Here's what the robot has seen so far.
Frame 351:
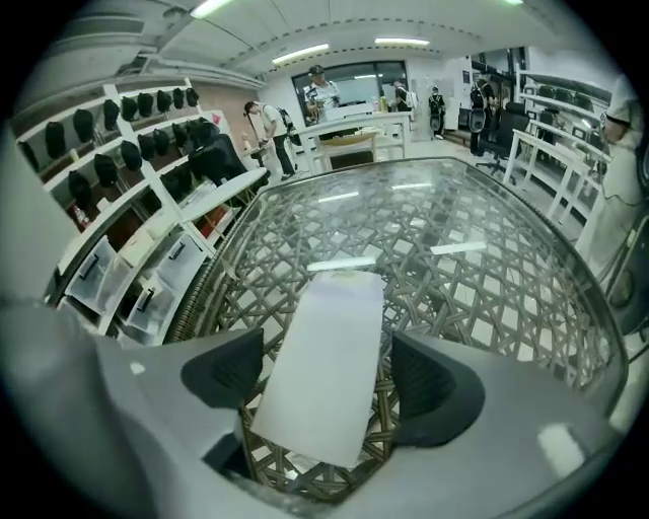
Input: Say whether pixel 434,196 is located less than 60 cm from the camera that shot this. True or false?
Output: true
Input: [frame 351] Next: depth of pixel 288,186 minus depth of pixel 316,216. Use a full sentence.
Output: Relative to pixel 316,216, pixel 288,186 is further back by 13.3 cm.
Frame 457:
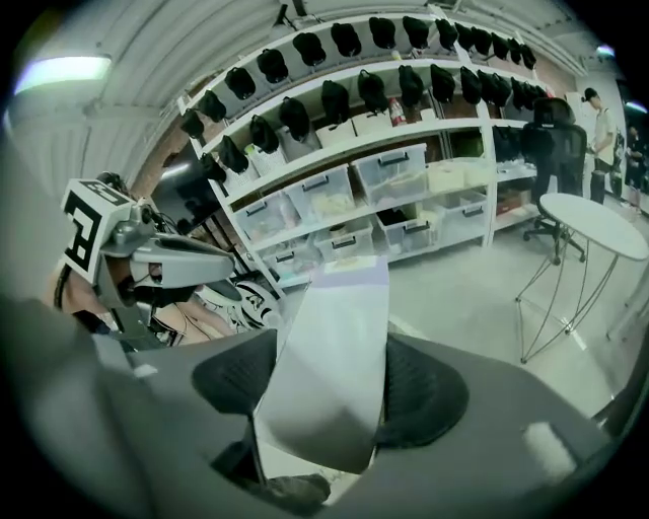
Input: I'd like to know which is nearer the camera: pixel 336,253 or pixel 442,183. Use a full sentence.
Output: The nearer to the camera, of pixel 336,253 and pixel 442,183, is pixel 442,183.
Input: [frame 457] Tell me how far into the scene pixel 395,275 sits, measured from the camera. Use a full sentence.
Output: The camera is separated from pixel 395,275 by 120.7 cm.
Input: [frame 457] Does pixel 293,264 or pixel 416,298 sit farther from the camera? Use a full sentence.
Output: In terms of distance to the camera, between pixel 293,264 and pixel 416,298 the larger belongs to pixel 293,264.
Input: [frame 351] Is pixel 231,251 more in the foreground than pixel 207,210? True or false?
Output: true
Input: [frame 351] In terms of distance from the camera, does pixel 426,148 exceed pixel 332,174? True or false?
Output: true
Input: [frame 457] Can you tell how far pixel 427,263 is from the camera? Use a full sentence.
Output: The z-distance from the camera to pixel 427,263 is 116.3 cm.
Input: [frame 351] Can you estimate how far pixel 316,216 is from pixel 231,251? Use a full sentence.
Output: As the crow flies, pixel 231,251 to pixel 316,216 is 18.2 cm.
